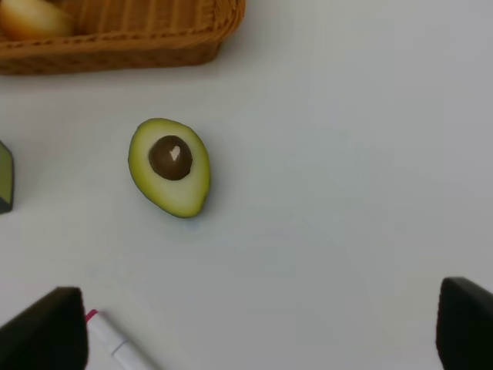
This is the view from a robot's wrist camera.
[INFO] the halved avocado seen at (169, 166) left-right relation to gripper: left
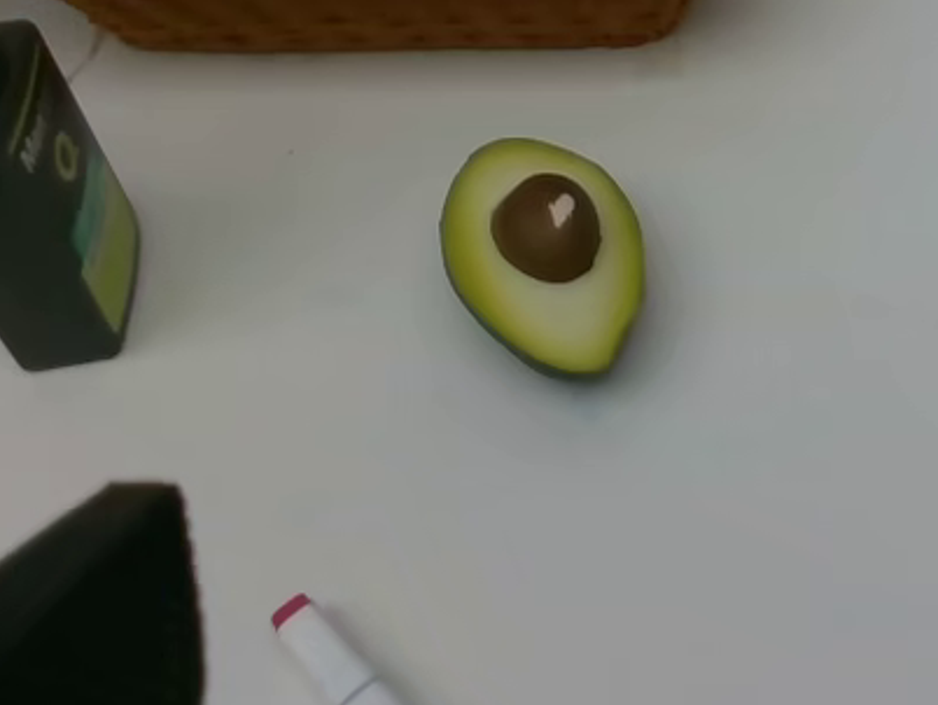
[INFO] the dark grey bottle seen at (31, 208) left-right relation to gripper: left
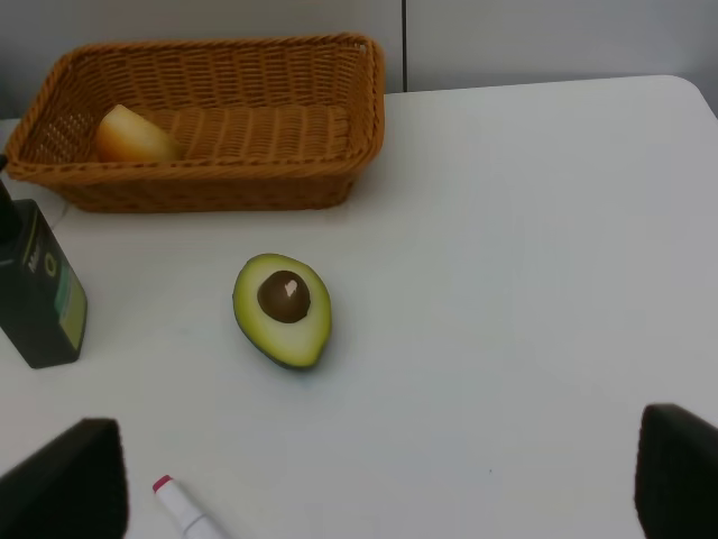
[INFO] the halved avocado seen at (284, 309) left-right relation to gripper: left
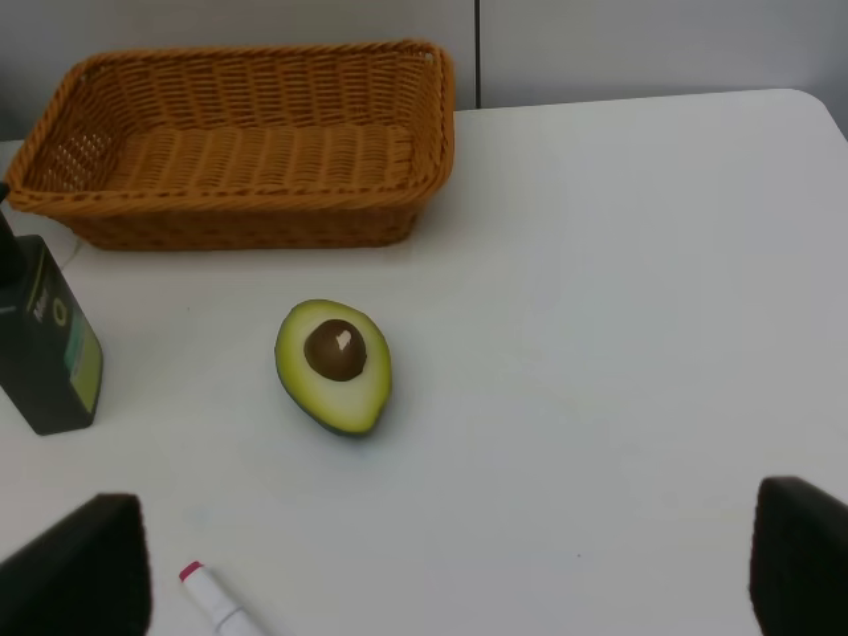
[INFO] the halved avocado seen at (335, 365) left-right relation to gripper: left
